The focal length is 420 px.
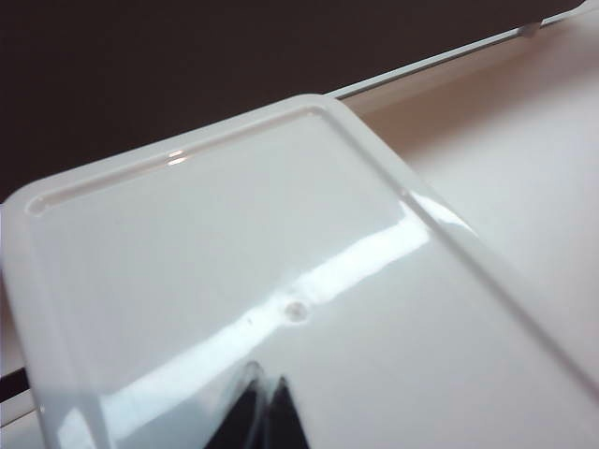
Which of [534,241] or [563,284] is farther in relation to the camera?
[534,241]

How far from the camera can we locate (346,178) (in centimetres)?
14.8

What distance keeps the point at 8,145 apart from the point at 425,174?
0.31 metres

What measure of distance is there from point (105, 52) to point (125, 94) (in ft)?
0.11

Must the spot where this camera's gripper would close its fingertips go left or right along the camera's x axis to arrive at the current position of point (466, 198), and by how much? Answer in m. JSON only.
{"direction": "right", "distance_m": 0.143}

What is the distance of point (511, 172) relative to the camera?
38.0 cm

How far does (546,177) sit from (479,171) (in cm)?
5.9

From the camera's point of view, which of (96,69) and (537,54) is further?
(537,54)

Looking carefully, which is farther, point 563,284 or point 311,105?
point 563,284

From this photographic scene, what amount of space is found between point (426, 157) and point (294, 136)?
0.25 metres

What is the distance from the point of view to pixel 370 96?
17.04 inches

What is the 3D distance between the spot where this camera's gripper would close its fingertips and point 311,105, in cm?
11.1

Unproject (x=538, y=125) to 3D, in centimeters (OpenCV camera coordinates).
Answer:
(22.8, -9.9, 42.2)

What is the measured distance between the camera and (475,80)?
0.46 metres

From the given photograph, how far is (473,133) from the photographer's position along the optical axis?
0.41 m

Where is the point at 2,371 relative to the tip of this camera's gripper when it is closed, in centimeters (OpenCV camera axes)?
(-17.0, 4.8, 15.5)

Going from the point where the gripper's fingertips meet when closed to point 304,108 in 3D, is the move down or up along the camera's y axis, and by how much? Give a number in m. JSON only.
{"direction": "up", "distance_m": 0.083}

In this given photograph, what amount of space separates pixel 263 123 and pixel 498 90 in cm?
38.4

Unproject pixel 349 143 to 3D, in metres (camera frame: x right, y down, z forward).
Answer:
(0.016, -0.030, 0.157)

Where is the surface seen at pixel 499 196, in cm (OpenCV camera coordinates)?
(16.2, -2.4, 36.1)

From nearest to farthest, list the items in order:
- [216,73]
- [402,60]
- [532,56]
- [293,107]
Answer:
[293,107]
[216,73]
[402,60]
[532,56]

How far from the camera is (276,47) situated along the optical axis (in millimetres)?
322

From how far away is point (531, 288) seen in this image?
12.06 inches

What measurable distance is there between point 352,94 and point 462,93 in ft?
0.39

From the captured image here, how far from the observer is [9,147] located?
0.27 m

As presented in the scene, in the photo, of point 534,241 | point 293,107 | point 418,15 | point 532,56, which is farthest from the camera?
point 532,56

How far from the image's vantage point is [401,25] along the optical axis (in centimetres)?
38.2
